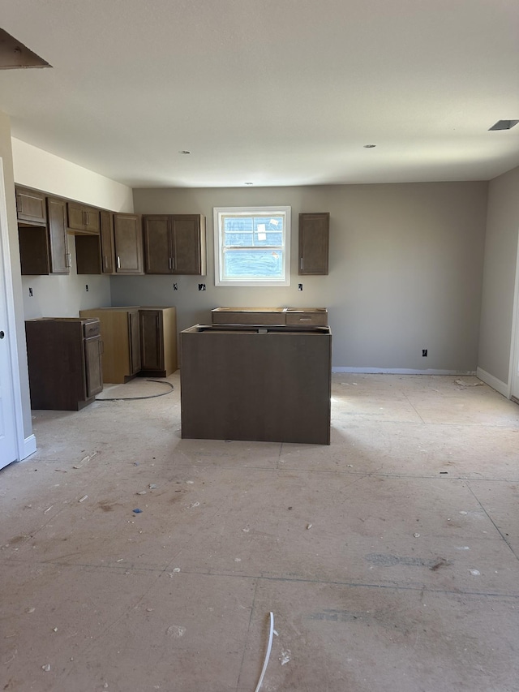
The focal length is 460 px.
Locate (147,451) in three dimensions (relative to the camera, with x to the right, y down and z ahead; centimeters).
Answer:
(-88, 83, 367)

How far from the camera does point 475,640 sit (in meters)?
1.76

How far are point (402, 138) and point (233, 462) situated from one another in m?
3.12

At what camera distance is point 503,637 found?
5.82 ft

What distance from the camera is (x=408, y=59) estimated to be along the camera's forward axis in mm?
2586

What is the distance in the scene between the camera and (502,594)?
6.61 feet

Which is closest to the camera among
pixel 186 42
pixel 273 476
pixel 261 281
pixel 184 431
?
pixel 186 42

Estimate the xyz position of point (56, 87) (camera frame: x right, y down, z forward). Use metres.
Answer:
(-1.29, -1.65, 2.95)

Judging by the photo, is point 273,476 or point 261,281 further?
point 261,281

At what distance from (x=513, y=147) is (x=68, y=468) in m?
4.76

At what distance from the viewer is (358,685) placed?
1572 mm

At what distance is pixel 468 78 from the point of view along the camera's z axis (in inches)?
112

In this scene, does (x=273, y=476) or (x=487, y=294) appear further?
(x=487, y=294)

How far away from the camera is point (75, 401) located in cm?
477

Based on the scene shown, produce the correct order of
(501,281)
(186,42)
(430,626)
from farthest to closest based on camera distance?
(501,281) → (186,42) → (430,626)

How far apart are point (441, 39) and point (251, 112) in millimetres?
1455

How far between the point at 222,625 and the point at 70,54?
2.91 metres

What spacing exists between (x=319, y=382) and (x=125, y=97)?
249cm

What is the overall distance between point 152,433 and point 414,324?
3959 mm

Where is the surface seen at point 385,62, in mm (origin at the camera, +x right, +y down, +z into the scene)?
(710, -1598, 2615)

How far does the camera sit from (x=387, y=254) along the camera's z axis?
20.6ft

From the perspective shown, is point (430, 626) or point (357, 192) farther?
point (357, 192)

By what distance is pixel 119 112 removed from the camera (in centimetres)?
341
